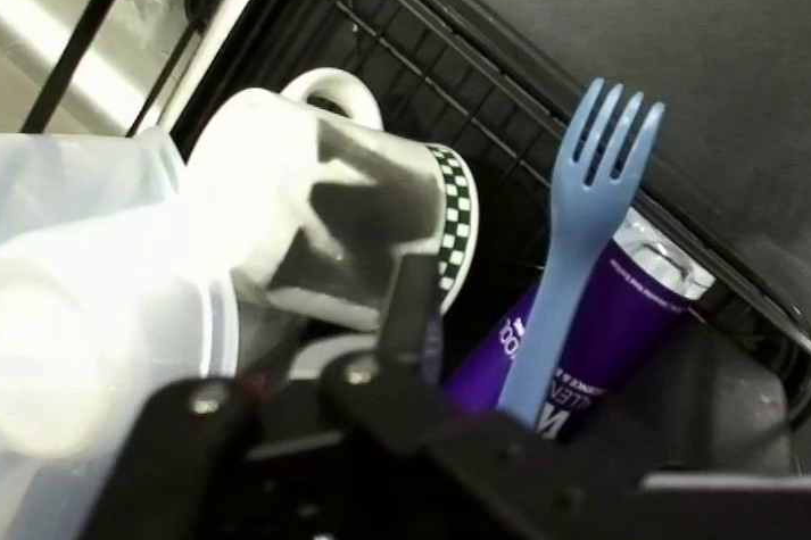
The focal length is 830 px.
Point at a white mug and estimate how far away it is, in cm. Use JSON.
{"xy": [327, 198], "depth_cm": 28.4}
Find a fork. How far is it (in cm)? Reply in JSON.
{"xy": [594, 181], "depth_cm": 27.2}
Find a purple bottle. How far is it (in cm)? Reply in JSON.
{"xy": [645, 287], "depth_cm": 29.0}
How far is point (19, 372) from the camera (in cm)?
25.4
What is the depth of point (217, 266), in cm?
27.2
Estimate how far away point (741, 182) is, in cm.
36.6
